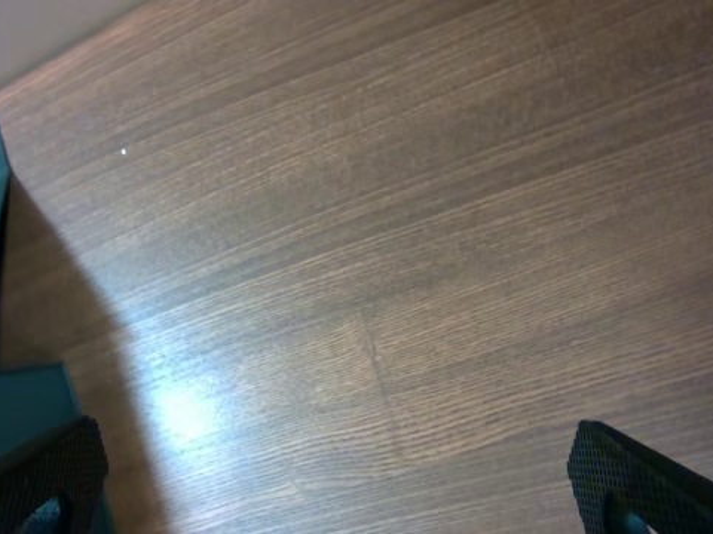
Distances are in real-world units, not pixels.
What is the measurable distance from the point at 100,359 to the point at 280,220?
0.171m

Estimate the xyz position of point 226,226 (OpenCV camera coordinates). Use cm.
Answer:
(-9.1, -2.9, 33.5)

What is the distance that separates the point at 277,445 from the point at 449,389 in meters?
0.118

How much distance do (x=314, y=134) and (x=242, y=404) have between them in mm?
189

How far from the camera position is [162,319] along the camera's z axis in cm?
33.9

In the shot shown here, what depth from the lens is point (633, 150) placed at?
0.286 meters

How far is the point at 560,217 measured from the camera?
0.291m

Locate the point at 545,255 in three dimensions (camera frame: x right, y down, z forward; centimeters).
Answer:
(11.3, -0.7, 29.1)

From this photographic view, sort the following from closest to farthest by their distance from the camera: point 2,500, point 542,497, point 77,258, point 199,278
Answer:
point 2,500 < point 542,497 < point 199,278 < point 77,258

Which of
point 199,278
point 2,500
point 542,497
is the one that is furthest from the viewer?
point 199,278

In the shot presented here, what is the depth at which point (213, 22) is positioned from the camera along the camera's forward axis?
0.351 metres

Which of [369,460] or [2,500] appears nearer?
[2,500]

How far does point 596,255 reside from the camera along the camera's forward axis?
0.285m

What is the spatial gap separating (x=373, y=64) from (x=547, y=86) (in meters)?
0.111

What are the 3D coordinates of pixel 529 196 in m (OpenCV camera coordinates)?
(0.105, -0.043, 0.296)

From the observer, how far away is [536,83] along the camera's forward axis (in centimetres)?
30.0

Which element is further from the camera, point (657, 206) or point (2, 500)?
point (657, 206)

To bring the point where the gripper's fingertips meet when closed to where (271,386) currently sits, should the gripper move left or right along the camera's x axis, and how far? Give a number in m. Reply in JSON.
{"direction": "left", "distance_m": 0.053}

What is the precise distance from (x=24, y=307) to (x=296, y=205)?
23.4 cm

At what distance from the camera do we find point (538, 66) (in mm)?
301

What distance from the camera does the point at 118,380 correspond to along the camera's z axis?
34.3cm

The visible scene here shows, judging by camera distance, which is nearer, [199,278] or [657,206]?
[657,206]

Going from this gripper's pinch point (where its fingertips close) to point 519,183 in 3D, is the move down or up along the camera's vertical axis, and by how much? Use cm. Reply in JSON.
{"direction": "up", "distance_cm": 8.6}

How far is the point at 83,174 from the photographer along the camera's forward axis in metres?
0.364

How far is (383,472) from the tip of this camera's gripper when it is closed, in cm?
22.6

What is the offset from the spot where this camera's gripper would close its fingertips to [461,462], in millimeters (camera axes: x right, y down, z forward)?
(66, 83, 196)

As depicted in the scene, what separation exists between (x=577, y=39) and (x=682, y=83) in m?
0.065
